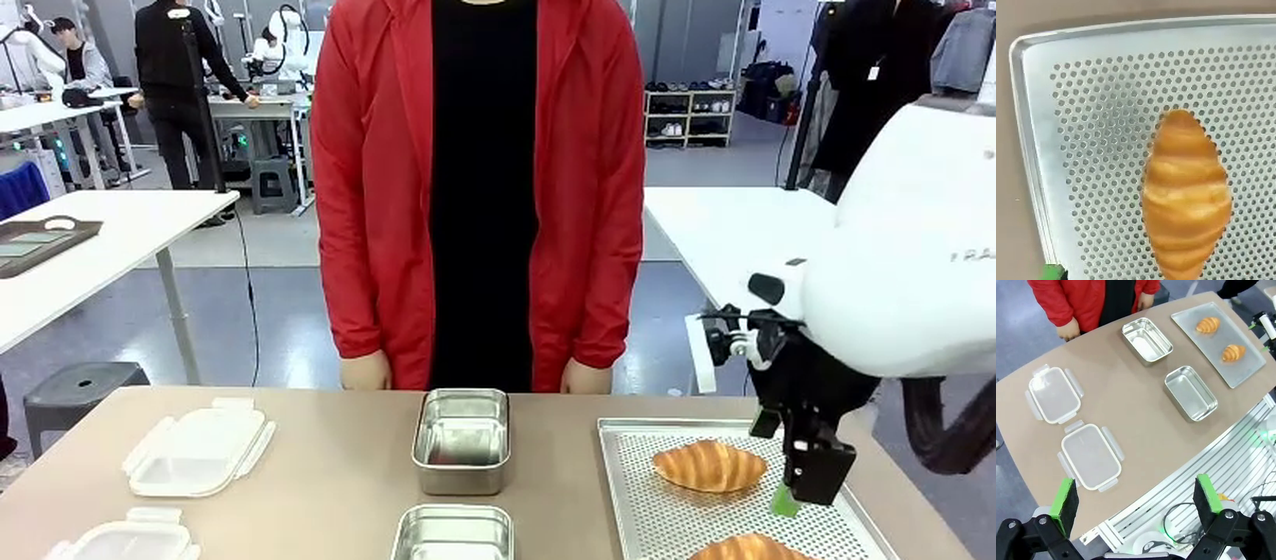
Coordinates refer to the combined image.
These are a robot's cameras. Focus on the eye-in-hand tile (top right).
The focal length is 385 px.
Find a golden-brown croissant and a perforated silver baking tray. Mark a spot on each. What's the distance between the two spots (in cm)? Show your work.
Golden-brown croissant: at (1186, 197), depth ≈ 27.4 cm
Perforated silver baking tray: at (1103, 95), depth ≈ 29.1 cm
Offset across the image ≈ 10.0 cm
Depth offset = 29.1 - 27.4 = 1.7 cm
Total distance = sqrt(offset across the image^2 + depth offset^2) = sqrt(10.0^2 + 1.7^2) = 10.1 cm
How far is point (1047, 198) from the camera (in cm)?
30.2
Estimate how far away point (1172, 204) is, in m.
0.274
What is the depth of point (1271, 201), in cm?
33.8
